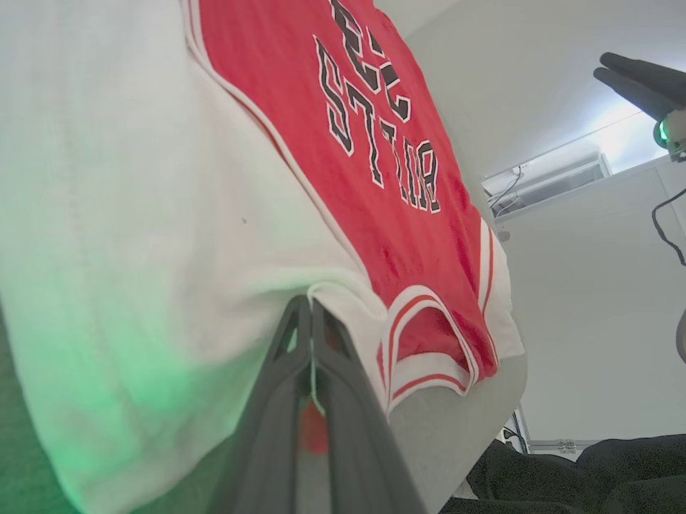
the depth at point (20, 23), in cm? Looks like 7.5 cm.
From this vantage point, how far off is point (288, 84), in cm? Maybe 16.5 cm.
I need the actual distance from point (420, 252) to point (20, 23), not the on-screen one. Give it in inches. Approximately 8.4 in.
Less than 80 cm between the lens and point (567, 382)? No
